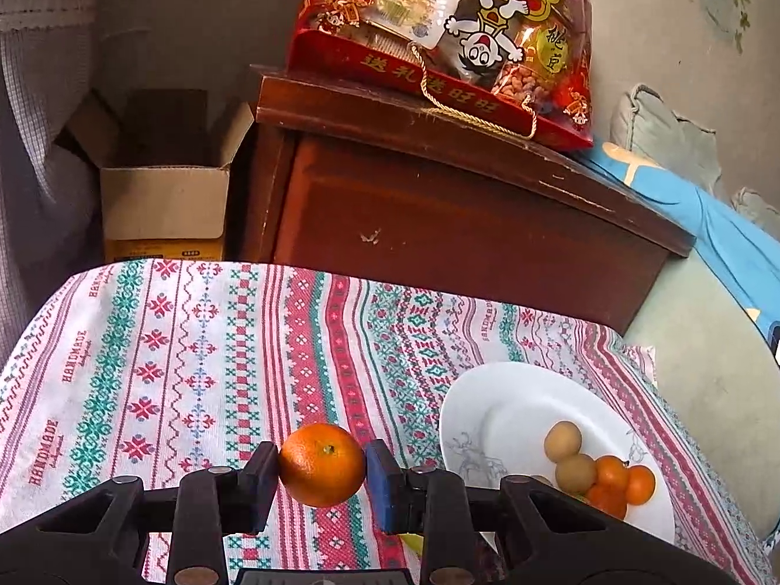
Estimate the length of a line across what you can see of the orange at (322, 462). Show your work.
Physical size ≈ 2.9 cm
Edge pixels: (322, 423), (322, 506)
Size in the image = 506 − 423 = 83 px
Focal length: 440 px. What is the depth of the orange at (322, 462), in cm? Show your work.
Depth = focal length × physical size ÷ size in the image = 440 × 2.9 ÷ 83 = 15.4 cm
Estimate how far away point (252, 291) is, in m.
0.304
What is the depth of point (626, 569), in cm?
5.2
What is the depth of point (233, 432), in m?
0.234
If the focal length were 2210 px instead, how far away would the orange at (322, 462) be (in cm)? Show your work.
Depth = focal length × physical size ÷ size in the image = 2210 × 2.9 ÷ 83 = 77.2 cm
